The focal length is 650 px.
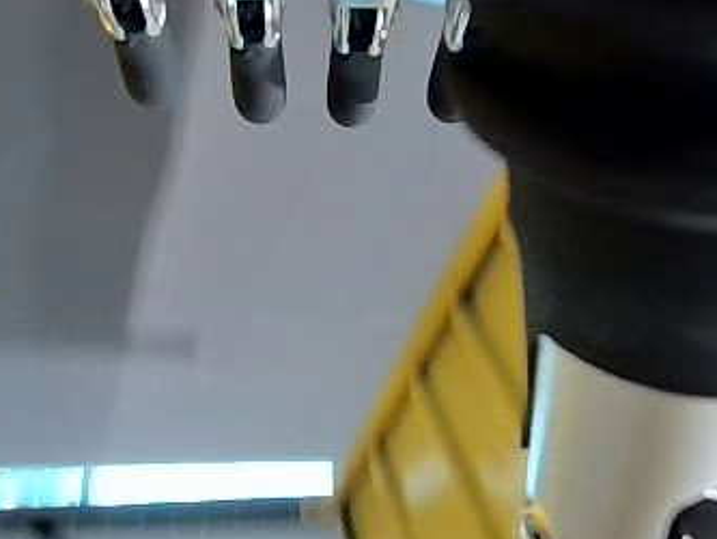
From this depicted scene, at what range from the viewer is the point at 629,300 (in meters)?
0.07

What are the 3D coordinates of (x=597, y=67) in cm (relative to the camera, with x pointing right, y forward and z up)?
(2.1, 5.8, 1.8)

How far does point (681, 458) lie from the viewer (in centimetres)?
7.4

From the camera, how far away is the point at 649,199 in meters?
0.06

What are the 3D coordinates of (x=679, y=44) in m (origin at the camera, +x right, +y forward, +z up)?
(0.026, 0.054, 0.018)

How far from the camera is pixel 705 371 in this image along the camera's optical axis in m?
0.07

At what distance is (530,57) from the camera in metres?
0.06

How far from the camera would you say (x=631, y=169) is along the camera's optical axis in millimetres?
58

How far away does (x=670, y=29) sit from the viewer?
5.3 centimetres

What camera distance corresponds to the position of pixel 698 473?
75 millimetres

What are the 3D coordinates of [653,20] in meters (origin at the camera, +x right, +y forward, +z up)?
(0.023, 0.053, 0.020)

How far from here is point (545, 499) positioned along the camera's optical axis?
9.1 centimetres
